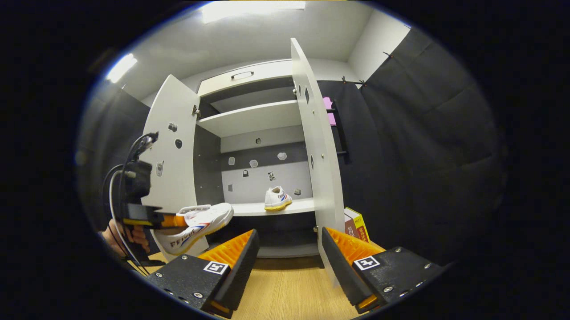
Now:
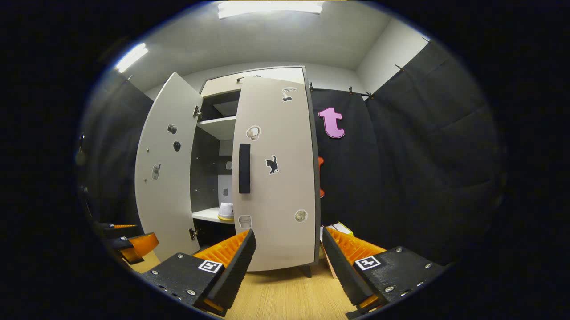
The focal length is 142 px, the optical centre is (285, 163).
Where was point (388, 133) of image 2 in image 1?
[386, 117]
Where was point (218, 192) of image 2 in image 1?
[223, 188]
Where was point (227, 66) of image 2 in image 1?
[220, 67]
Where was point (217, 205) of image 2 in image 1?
[223, 201]
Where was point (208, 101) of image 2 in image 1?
[205, 100]
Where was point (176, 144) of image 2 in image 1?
[178, 141]
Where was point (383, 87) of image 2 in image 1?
[374, 74]
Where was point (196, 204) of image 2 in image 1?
[201, 200]
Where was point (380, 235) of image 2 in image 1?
[389, 219]
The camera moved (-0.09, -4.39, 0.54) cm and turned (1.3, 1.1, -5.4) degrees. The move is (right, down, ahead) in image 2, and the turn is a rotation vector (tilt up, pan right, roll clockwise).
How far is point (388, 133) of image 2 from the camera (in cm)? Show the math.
Match in image 1: (386, 117)
Lens distortion: too large to triangulate
Depth by eye ≈ 83.0 cm
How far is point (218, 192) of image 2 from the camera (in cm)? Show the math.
Match in image 1: (223, 188)
Lens distortion: too large to triangulate
Depth by eye ≈ 78.0 cm
